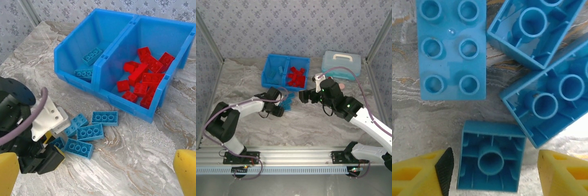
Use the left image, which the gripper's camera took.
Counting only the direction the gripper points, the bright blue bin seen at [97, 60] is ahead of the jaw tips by 305 millimetres.
